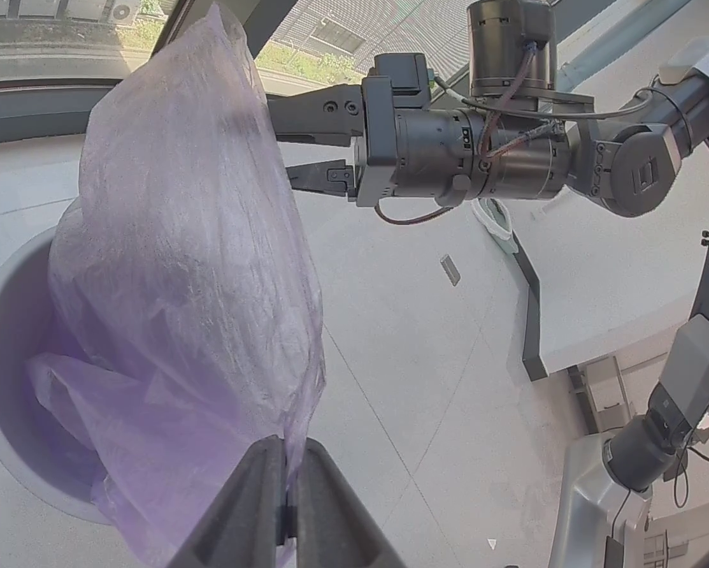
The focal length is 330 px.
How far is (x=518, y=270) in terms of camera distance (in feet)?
7.961

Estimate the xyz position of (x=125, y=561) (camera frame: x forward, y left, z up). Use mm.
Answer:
(261, 249, -341)

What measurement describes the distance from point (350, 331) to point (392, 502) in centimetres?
37.6

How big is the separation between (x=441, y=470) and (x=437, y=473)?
2.1 cm

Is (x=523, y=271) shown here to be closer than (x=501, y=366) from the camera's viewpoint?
No

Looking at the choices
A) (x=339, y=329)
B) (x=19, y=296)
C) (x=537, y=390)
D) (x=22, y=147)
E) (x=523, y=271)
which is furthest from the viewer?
(x=523, y=271)

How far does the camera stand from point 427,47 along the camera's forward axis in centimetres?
104.4

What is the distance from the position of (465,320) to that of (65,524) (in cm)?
126.0

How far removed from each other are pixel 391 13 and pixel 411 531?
127.5cm

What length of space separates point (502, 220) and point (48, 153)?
8.235 feet

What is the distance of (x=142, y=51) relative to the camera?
428 millimetres

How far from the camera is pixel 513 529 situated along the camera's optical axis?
3.204 feet

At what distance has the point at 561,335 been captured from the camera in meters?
1.714

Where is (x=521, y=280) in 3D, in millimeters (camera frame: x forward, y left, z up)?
(2363, -1216, 22)

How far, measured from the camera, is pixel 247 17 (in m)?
0.360

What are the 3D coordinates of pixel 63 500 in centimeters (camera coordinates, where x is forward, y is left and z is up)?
(12.0, 15.5, -12.8)

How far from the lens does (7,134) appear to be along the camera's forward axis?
0.951 ft

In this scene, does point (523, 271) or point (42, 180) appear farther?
point (523, 271)

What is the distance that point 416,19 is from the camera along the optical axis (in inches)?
33.58

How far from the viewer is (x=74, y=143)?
15.37 inches

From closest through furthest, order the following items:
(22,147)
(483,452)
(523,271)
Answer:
1. (22,147)
2. (483,452)
3. (523,271)

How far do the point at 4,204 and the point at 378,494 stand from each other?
0.813 meters

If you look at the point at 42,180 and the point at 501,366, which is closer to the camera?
the point at 42,180
